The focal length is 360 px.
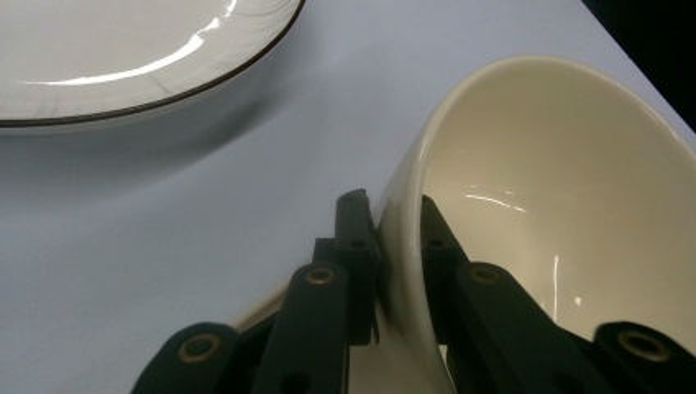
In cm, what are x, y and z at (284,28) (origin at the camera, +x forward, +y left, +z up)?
(12.0, 2.1, 5.7)

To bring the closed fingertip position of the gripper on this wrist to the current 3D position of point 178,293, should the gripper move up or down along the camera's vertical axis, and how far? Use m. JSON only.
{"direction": "down", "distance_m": 0.022}

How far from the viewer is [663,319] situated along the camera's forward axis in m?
0.097

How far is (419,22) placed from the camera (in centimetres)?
19.4

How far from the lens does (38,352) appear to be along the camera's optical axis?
0.093 m

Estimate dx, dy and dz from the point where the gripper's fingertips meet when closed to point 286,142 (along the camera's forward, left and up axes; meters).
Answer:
(0.027, 0.034, 0.029)

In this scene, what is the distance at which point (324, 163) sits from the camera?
5.65 inches

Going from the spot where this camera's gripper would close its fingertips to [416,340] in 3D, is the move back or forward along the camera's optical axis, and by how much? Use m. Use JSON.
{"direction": "back", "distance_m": 0.046}

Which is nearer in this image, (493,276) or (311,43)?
(493,276)

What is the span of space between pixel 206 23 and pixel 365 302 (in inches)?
4.79

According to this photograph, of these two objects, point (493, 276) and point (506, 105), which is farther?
point (506, 105)

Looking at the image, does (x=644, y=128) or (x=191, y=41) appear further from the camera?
(x=191, y=41)

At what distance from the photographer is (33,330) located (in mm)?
94

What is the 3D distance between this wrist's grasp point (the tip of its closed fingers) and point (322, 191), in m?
0.034

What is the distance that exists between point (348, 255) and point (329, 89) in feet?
0.327

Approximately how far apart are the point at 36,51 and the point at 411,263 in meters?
0.132

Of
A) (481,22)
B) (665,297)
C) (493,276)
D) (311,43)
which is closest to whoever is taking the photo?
(493,276)

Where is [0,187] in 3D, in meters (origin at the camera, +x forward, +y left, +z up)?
(0.101, 0.099, 0.003)

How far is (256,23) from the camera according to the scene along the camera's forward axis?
13.0 centimetres

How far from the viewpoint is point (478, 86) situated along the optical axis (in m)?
0.092

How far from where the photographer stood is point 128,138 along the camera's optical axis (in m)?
0.118

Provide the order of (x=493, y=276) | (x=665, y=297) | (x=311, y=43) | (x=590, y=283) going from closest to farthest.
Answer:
1. (x=493, y=276)
2. (x=665, y=297)
3. (x=590, y=283)
4. (x=311, y=43)

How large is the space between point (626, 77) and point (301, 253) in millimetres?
283

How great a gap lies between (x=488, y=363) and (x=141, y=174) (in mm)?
113

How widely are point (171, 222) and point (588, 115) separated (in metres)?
0.133

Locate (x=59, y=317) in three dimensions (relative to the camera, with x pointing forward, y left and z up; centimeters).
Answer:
(9.7, 7.9, -3.3)

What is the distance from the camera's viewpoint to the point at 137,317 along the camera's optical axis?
10.3 centimetres
